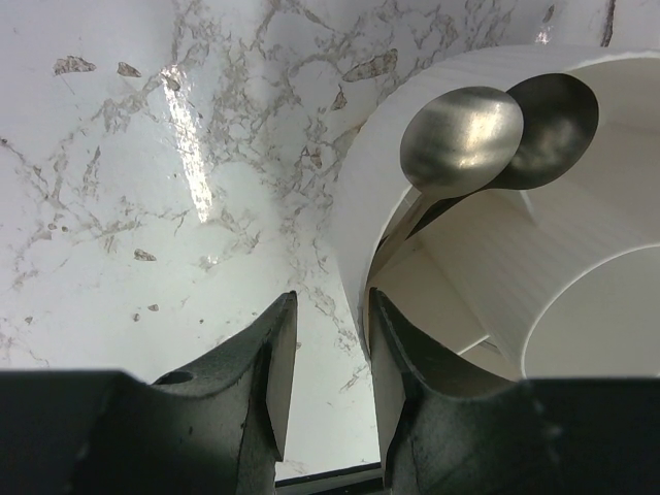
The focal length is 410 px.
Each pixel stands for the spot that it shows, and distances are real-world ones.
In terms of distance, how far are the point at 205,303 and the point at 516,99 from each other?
18.8 cm

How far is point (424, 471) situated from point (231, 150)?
0.542ft

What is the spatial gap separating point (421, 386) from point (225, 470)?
0.03 metres

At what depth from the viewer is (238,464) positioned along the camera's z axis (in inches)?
2.51

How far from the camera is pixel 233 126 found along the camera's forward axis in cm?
18.8

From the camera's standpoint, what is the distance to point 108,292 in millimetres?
219

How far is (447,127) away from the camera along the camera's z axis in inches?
4.21

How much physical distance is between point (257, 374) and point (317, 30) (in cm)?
15.4

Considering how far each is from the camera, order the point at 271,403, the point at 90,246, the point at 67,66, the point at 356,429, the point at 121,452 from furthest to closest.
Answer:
the point at 356,429, the point at 90,246, the point at 67,66, the point at 271,403, the point at 121,452

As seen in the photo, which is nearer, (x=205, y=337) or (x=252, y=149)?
(x=252, y=149)

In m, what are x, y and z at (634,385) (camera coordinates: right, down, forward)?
(0.025, 0.011, 0.034)

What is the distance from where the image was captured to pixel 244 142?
0.19 meters

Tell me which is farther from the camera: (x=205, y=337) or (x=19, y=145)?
(x=205, y=337)

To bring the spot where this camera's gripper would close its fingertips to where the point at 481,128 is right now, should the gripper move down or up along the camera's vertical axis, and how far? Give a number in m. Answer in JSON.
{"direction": "up", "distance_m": 0.050}

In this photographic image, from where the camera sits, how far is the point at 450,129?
107 millimetres

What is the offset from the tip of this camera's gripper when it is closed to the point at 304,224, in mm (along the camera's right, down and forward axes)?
(-15, -32, 69)

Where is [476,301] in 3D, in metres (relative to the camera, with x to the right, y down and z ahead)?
(0.053, 0.020, 0.152)

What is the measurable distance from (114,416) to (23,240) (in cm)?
21.5

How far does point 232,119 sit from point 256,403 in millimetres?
149

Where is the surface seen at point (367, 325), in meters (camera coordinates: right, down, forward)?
(0.011, 0.028, 0.146)

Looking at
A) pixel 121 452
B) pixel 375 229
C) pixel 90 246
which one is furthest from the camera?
pixel 90 246

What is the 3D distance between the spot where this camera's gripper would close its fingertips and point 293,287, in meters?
0.09

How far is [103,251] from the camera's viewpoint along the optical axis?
0.678 ft

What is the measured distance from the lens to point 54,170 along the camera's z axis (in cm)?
18.4

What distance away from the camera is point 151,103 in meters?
0.18

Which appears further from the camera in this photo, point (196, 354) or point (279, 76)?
point (196, 354)

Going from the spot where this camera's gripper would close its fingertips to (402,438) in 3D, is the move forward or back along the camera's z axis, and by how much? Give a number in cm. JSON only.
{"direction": "back", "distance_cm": 7.2}
